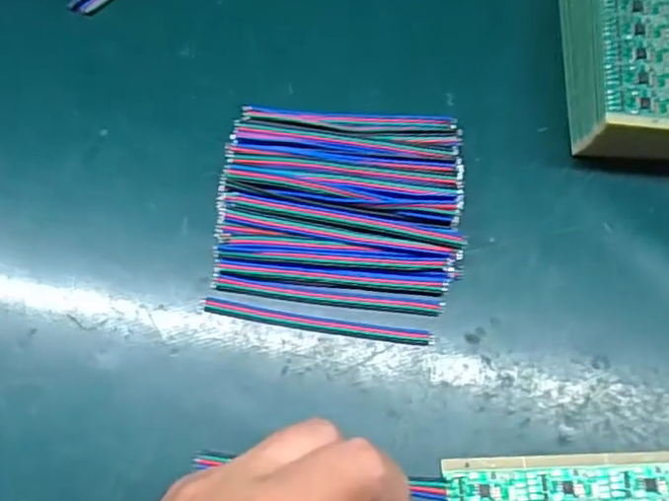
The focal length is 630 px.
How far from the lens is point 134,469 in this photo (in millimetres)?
246

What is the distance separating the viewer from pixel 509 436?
253 millimetres

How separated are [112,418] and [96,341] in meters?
0.03

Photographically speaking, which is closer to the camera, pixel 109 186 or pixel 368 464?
pixel 368 464

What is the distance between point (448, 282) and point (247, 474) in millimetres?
121

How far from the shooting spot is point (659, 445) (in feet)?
0.83

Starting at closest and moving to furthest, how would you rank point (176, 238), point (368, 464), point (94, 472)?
point (368, 464), point (94, 472), point (176, 238)

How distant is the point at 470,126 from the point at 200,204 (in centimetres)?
13.1

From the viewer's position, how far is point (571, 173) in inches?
11.56

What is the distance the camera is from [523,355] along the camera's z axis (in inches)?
10.43

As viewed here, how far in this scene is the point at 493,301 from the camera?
27.2 centimetres

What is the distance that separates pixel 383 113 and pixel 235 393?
14.4 cm

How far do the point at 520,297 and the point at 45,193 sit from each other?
21.6cm

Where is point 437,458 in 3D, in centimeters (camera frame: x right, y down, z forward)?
(4.1, 8.2, 25.0)

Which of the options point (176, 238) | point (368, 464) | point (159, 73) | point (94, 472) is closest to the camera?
point (368, 464)

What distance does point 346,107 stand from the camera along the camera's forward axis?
0.986ft

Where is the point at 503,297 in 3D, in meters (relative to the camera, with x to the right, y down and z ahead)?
(0.073, 0.020, 0.272)

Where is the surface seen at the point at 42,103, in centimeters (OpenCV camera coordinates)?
(-14.0, -7.1, 30.5)

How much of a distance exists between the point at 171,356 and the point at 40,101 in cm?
14.5

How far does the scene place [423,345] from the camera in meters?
0.27

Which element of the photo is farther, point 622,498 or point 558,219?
point 558,219

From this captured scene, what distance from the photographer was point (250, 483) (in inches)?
7.38

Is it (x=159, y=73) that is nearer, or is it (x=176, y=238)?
(x=176, y=238)
